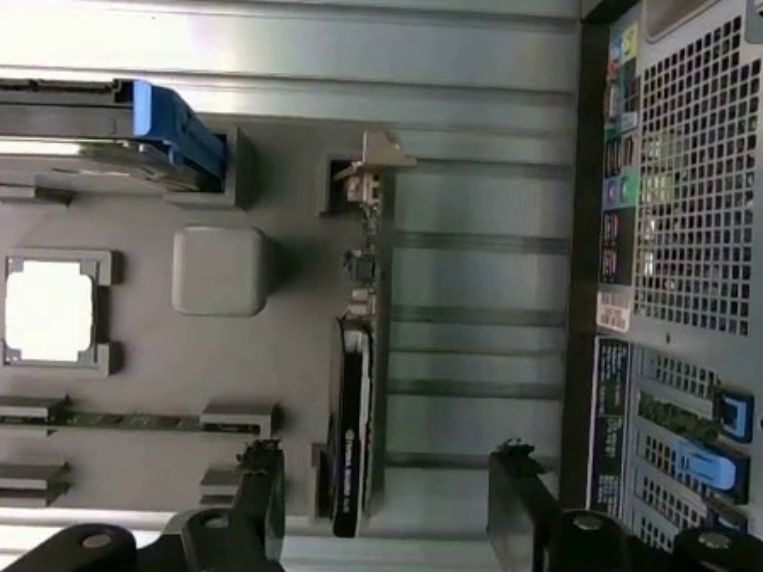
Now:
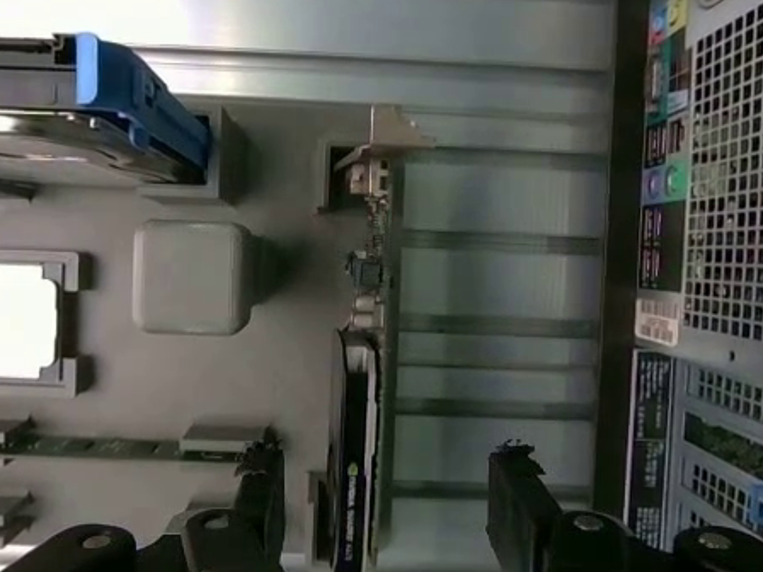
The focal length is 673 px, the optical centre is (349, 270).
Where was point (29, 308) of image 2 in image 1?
[68, 300]
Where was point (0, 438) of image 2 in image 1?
[44, 412]
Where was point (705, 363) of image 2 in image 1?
[649, 345]
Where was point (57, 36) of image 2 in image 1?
[116, 80]
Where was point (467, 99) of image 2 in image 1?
[450, 117]
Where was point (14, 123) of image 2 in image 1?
[80, 148]
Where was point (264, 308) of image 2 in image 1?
[273, 299]
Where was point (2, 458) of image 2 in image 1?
[46, 429]
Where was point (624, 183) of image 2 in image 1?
[587, 191]
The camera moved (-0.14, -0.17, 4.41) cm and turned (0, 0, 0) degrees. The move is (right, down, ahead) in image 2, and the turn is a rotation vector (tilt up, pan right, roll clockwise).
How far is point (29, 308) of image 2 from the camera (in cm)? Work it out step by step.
Match in image 1: (68, 300)
Lens distortion: small
Without the rotation = (68, 300) rotated by (0, 0, 0) degrees = (68, 300)
Shift in x = 68 - 29 = 39 px
Pixels from centre = 68 - 349 = -281 px
Depth = (focal length · move right - pixels from centre · move ahead) / shift = (673 · (-0.14) - (-281) · 4.41) / 39 = (-94.22 - (-1239.21)) / 39 = 1144.99 / 39 = 29.4 cm
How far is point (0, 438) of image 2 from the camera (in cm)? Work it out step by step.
Match in image 1: (44, 412)
Lens distortion: small
Without the rotation = (44, 412) rotated by (0, 0, 0) degrees = (44, 412)
Shift in x = 44 - 0 = 44 px
Pixels from centre = 44 - 349 = -305 px
Depth = (focal length · move right - pixels from centre · move ahead) / shift = (673 · (-0.14) - (-305) · 4.41) / 44 = (-94.22 - (-1345.05)) / 44 = 1250.83 / 44 = 28.4 cm
